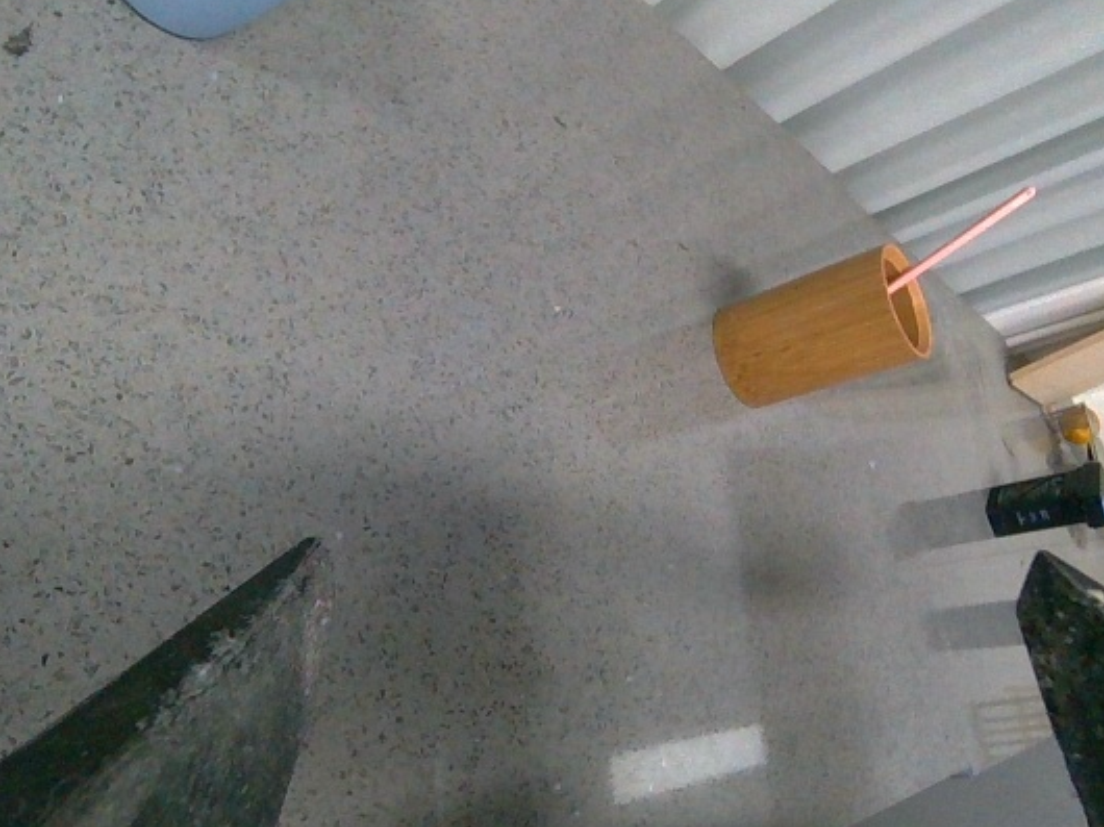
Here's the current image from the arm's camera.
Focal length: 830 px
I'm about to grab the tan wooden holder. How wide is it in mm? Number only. 74
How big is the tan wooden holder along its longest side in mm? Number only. 142
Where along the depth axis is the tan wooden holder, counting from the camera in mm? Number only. 532
